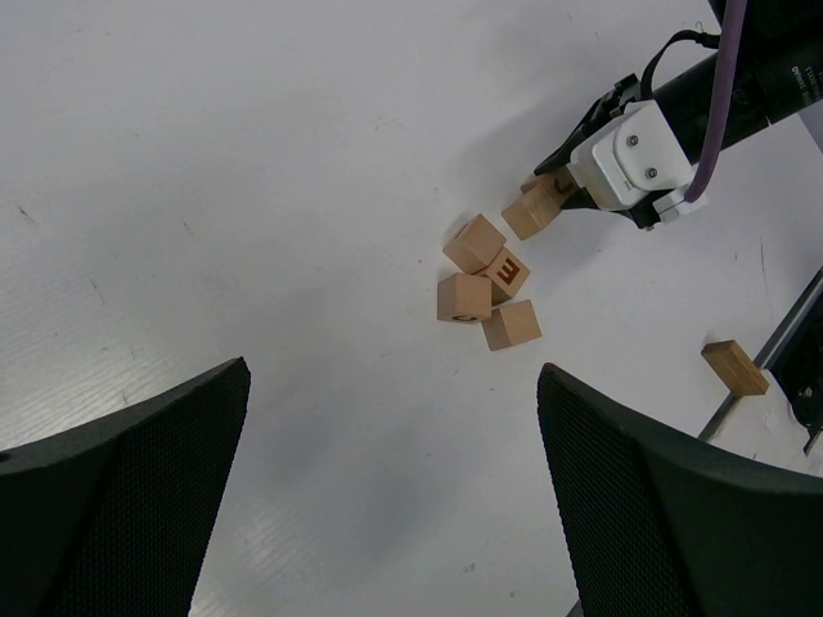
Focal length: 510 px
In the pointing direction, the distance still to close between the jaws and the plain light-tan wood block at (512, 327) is 146 millimeters.
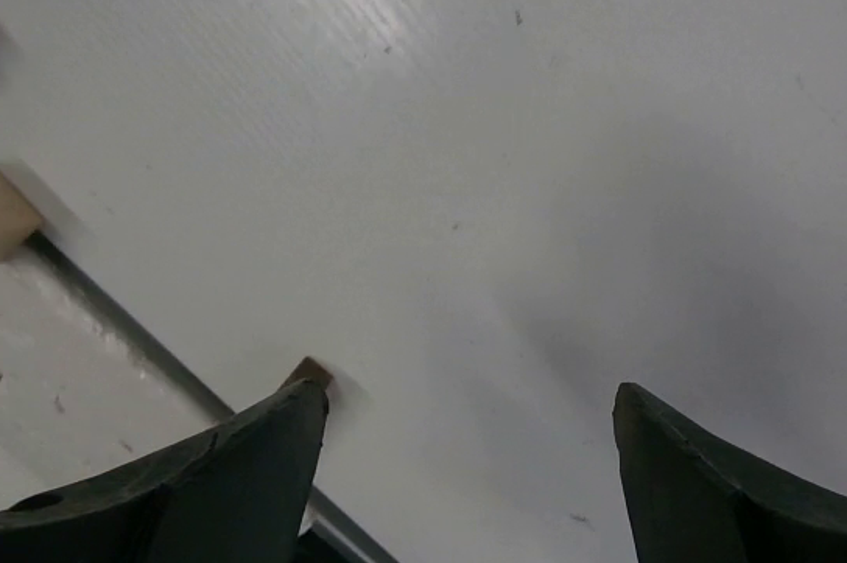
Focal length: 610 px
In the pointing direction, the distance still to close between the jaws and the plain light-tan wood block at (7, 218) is 87 millimeters.
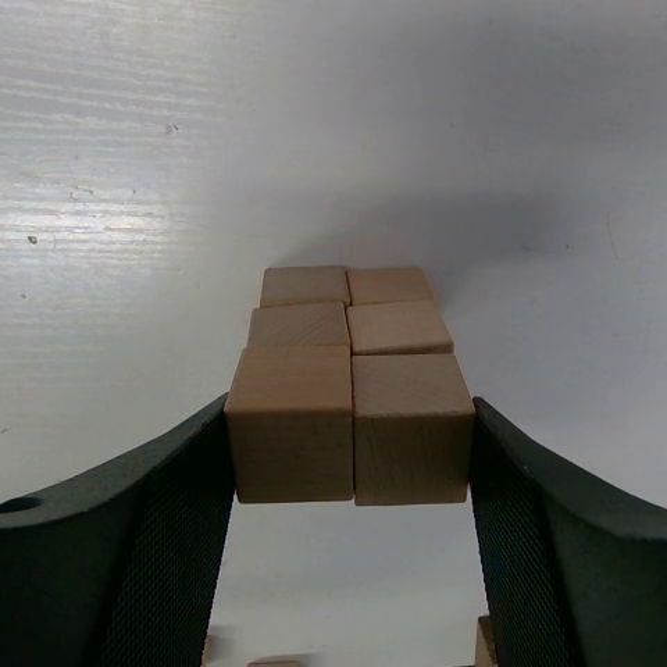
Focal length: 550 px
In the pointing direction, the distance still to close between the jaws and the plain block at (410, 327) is 28 millimeters.
